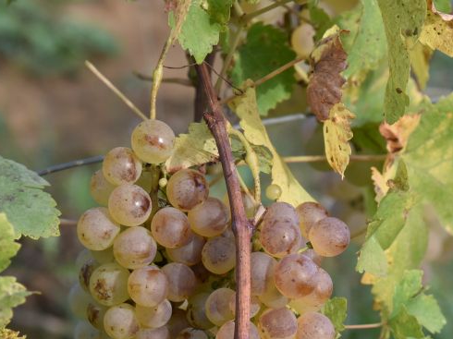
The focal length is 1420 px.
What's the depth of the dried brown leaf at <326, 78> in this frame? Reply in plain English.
I'd say 52.2 centimeters.
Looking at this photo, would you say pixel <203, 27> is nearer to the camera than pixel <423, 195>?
yes
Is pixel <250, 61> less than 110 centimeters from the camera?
yes
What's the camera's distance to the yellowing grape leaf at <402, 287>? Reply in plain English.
54.5 centimeters or so.
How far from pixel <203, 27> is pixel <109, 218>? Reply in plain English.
Approximately 7.5 centimeters.
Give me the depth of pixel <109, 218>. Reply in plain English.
Estimated at 50.4 centimeters.
